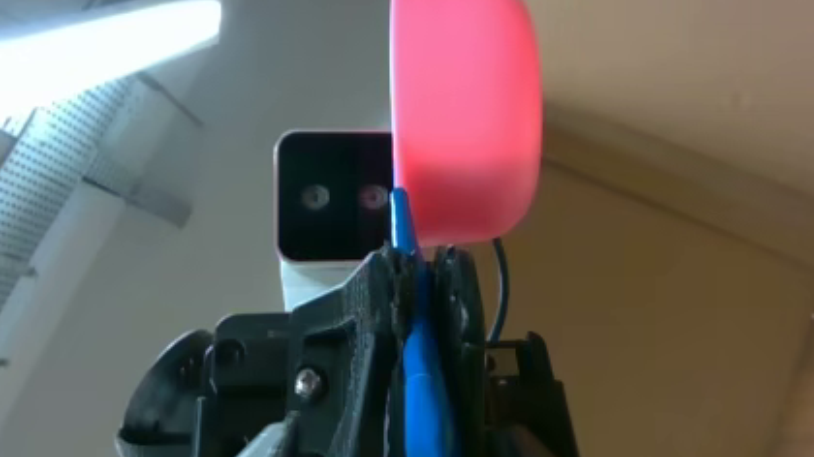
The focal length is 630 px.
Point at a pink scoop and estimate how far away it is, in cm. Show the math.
Location: (466, 64)
Opposite edges: (392, 105), (541, 105)
Apparent span = 541 - 392 = 149 px
True span ≈ 3.4 cm
Depth = focal length × true span / apparent span = 630 × 3.4 / 149 = 14.4 cm
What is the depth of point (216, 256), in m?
2.293
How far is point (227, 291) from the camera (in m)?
2.256
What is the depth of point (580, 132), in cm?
106.5
